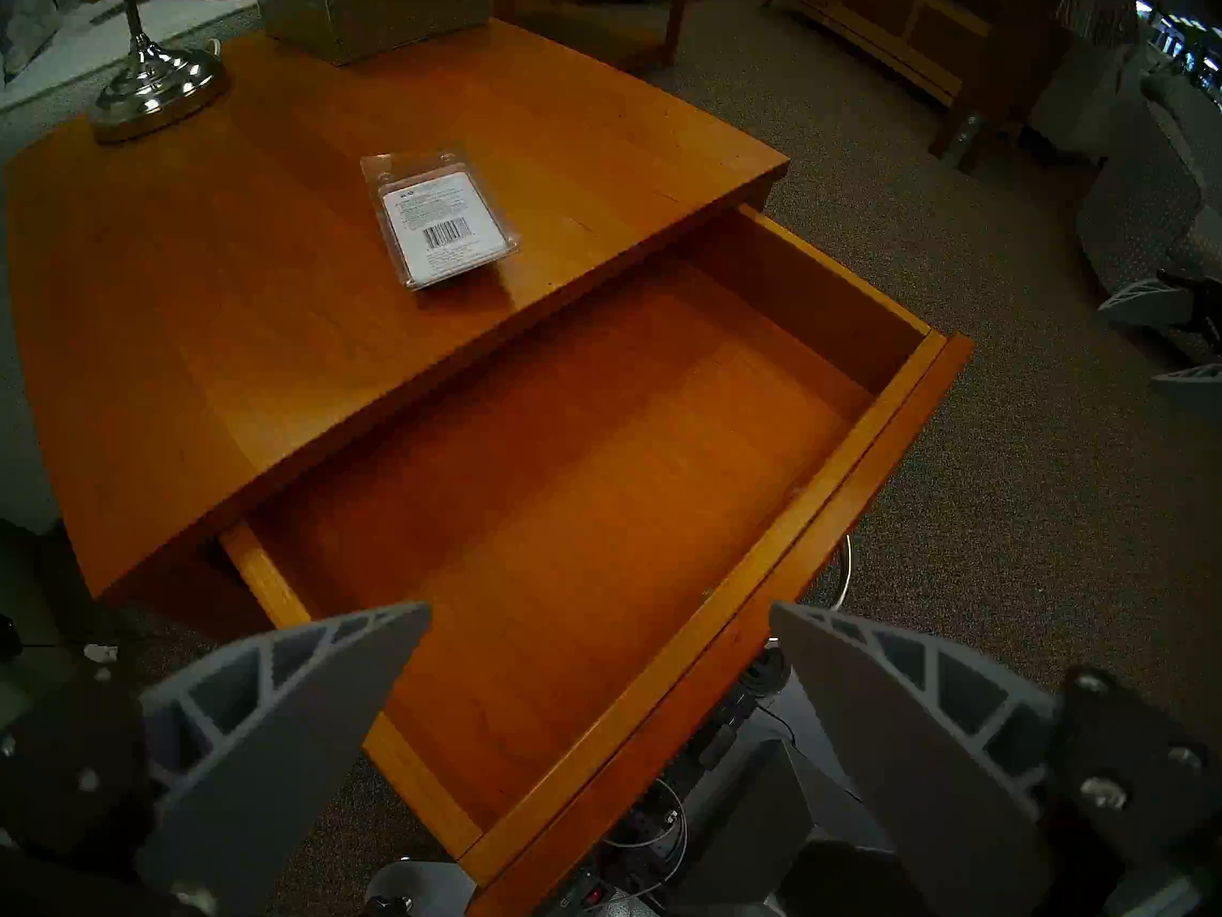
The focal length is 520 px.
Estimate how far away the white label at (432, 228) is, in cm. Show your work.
Real span ≈ 5.7 cm
Edge pixels: (398, 241), (487, 209)
Span in pixels = sqrt((487 - 398)^2 + (241 - 209)^2) = 95 px
Depth = focal length * real span / span in pixels = 520 * 5.7 / 95 = 31.2 cm
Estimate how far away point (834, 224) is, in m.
1.438
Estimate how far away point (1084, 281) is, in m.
1.519
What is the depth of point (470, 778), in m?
0.265
